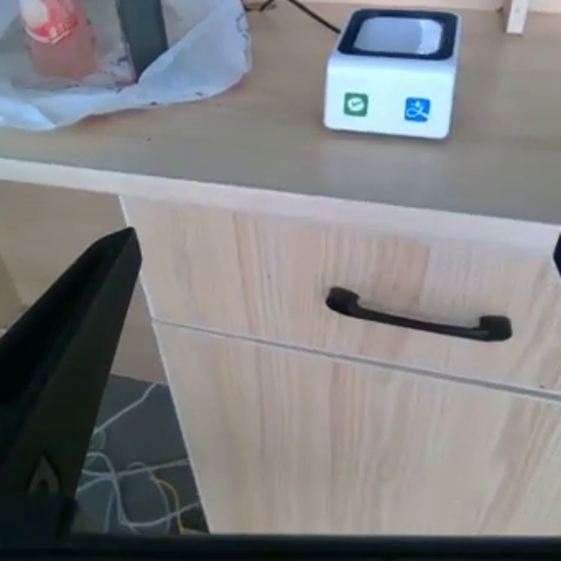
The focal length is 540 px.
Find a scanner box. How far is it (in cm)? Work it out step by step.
Location: (395, 76)
Edge pixels: (328, 65), (456, 77)
Span in pixels = √((456 - 328)² + (77 - 65)²) = 129 px
True span ≈ 9.2 cm
Distance from the camera = focal length · true span / span in pixels = 540 · 9.2 / 129 = 38.5 cm
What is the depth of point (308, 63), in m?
0.534
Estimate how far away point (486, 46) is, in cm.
56.7
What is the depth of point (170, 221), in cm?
39.6
